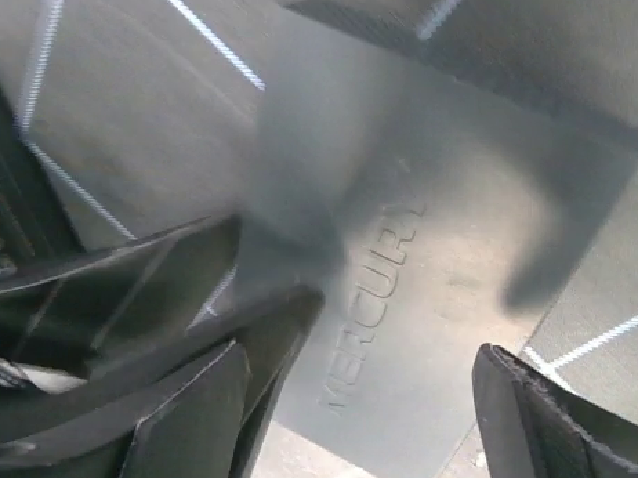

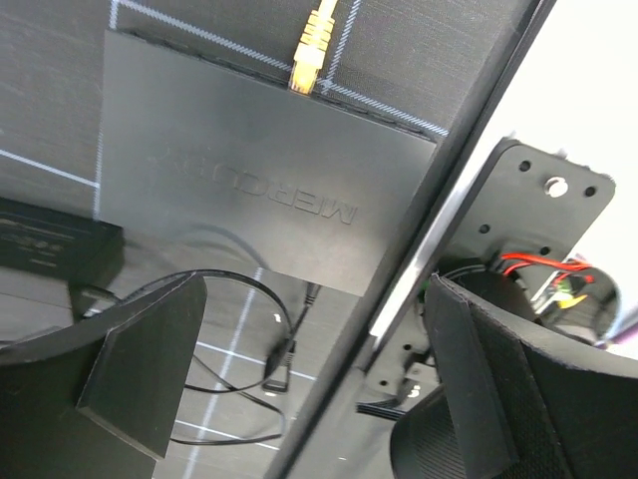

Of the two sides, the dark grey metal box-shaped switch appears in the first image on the right.
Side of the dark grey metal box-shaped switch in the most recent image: left.
